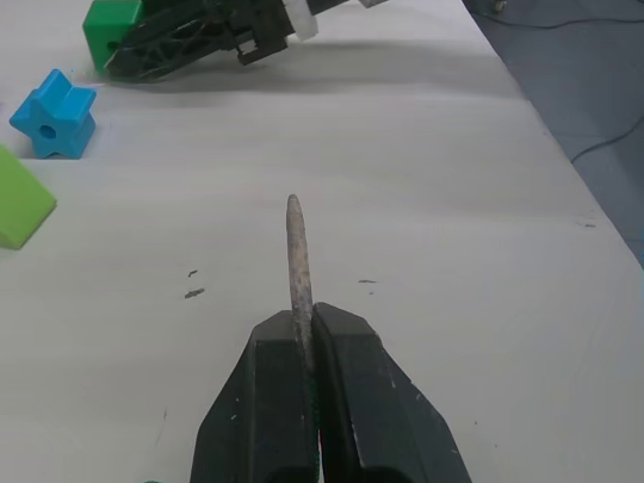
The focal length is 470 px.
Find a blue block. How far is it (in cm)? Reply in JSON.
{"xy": [54, 115], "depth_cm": 21.0}
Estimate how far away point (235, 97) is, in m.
0.256
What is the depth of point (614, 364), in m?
0.146
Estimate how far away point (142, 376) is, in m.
0.150
